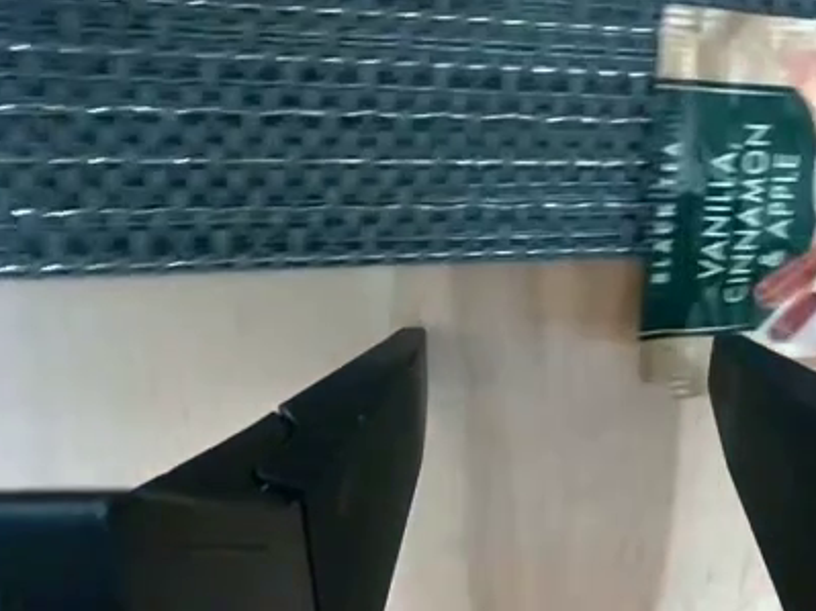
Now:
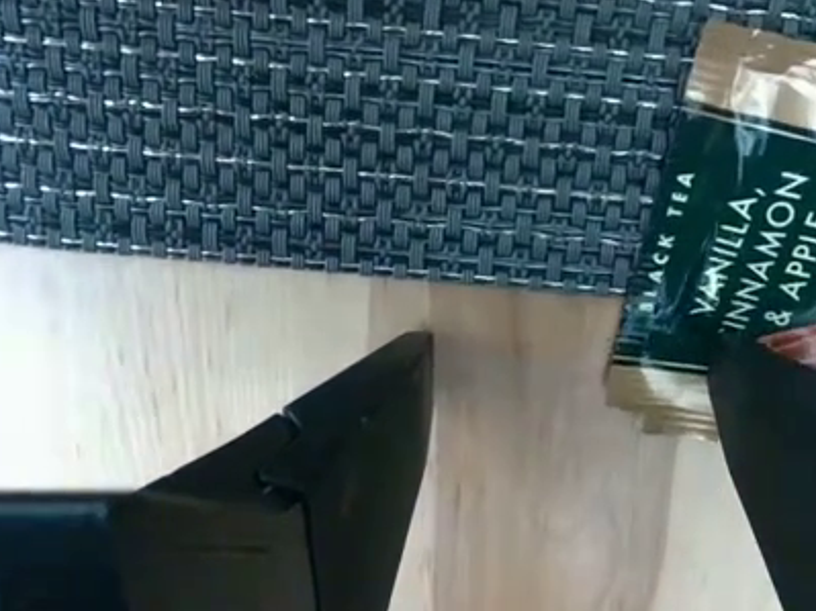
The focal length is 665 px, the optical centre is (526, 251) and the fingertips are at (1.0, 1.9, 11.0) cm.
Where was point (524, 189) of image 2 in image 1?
[536, 163]
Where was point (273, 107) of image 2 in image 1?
[284, 102]
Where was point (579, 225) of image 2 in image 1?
[587, 192]
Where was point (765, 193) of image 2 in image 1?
[739, 145]
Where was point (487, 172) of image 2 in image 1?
[502, 150]
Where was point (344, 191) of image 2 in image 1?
[363, 181]
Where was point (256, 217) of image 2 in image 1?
[271, 218]
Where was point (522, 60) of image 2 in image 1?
[528, 40]
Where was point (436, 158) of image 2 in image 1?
[453, 140]
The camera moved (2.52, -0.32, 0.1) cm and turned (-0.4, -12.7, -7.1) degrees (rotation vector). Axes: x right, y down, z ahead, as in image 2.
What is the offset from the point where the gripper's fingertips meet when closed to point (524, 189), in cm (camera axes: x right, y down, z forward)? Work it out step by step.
In image 1: (536, 163)
Lens distortion: small
Without the rotation = (536, 163) rotated by (0.4, 12.7, 7.1) degrees = (698, 167)
Disparity in x = 698 − 524 = 174 px
Pixels from centre = 698 − 526 = 172 px
Depth = (focal length × move right − pixels from centre × move ahead) / disparity = (665 × 2.52 − 172 × 0.1) / 174 = (1675.8 − 17.2) / 174 = 1658.6 / 174 = 9.5 cm
Right of the camera = (x − centre x) × depth / focal length = (524 − 526) × 9.5 / 665 = 0.0 cm
Down from the camera = (y − centre y) × depth / focal length = (189 − 251) × 9.5 / 665 = -0.9 cm
From the fingertips = (right, down, depth) − fingertips = (0.0, -0.9, 9.5) − (1.0, 1.9, 11.0) = (-1.0, -2.8, -1.5) cm
Between the fingers? no
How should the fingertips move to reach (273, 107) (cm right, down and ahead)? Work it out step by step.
In image 1: (284, 102)
Lens distortion: small
Without the rotation = (284, 102) rotated by (0.4, 12.7, 7.1) degrees = (459, 86)
Disparity in x = 459 − 273 = 186 px
Pixels from centre = 459 − 526 = -67 px
Depth = (focal length × move right − pixels from centre × move ahead) / disparity = (665 × 2.52 − (-67) × 0.1) / 186 = (1675.8 − (-6.7)) / 186 = 1682.5 / 186 = 9.0 cm
Right of the camera = (x − centre x) × depth / focal length = (273 − 526) × 9.0 / 665 = -3.4 cm
Down from the camera = (y − centre y) × depth / focal length = (107 − 251) × 9.0 / 665 = -1.9 cm
From the fingertips = (right, down, depth) − fingertips = (-3.4, -1.9, 9.0) − (1.0, 1.9, 11.0) = (-4.4, -3.8, -2.0) cm
Between the fingers? no
